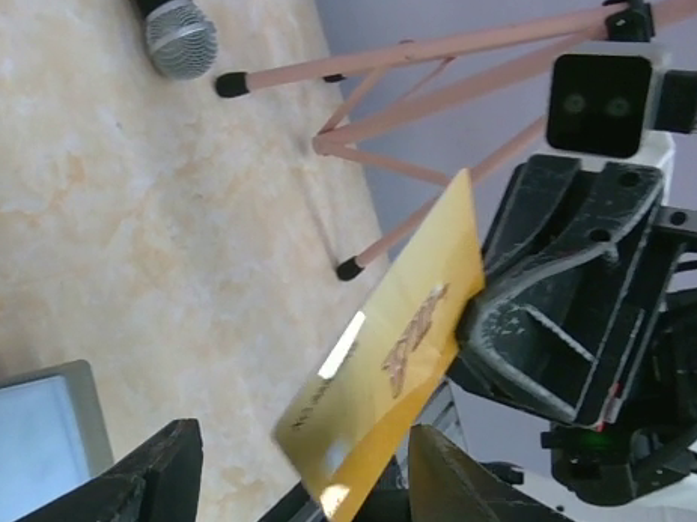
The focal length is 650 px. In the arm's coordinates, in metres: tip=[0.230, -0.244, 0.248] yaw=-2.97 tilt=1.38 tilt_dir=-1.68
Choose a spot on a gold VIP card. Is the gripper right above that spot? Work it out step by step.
Gold VIP card: at (357, 405)
Where the gripper would land: (299, 441)
Offset right in the image ≈ 0.010 m
Offset up in the image ≈ 0.009 m
Image right, in the arm's axes = (cos(yaw), sin(yaw)) = (cos(-2.97), sin(-2.97)) = (-0.985, -0.171)
Image up, in the arm's axes = (-sin(yaw), cos(yaw)) = (0.171, -0.985)
Move = offset right × image right + offset up × image up = 0.010 × (-0.985, -0.171) + 0.009 × (0.171, -0.985) = (-0.008, -0.011) m
Goal = tip + move = (0.230, -0.244) + (-0.008, -0.011) = (0.222, -0.255) m
Distance to move = √((-0.008)² + (-0.011)²) = 0.014 m
Lined up (within 0.02 m)? 0.014 < 0.02, so yes
